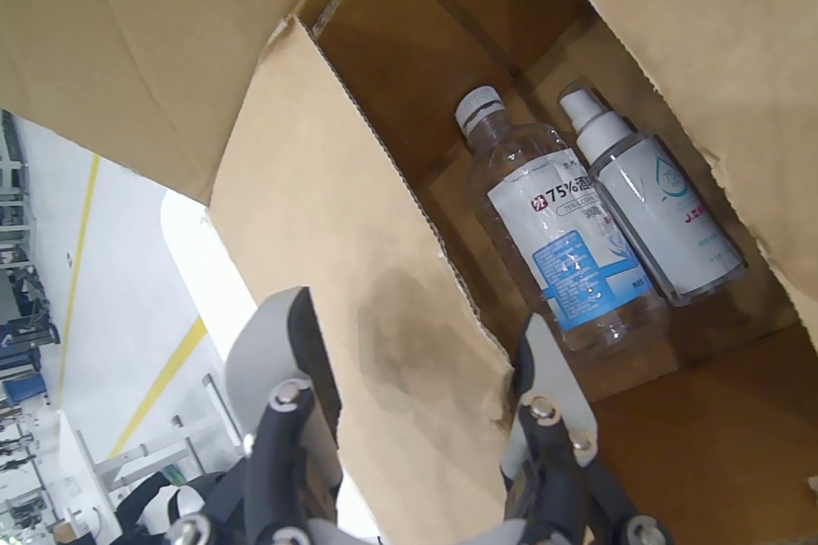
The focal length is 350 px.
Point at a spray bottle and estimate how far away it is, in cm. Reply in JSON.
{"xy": [670, 216], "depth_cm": 17.8}
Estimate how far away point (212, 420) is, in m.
1.943
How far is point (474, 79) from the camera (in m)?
0.203
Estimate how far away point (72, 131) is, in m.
0.156
